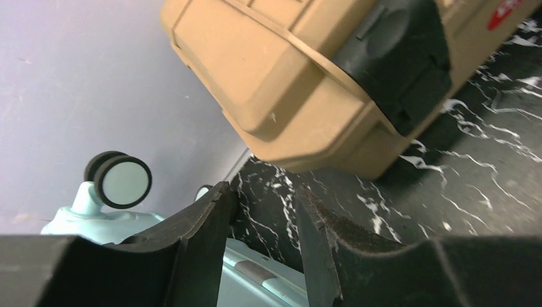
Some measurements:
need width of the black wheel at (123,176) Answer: approx. 60 millimeters
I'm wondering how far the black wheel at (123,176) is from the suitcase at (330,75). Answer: approx. 258 millimeters
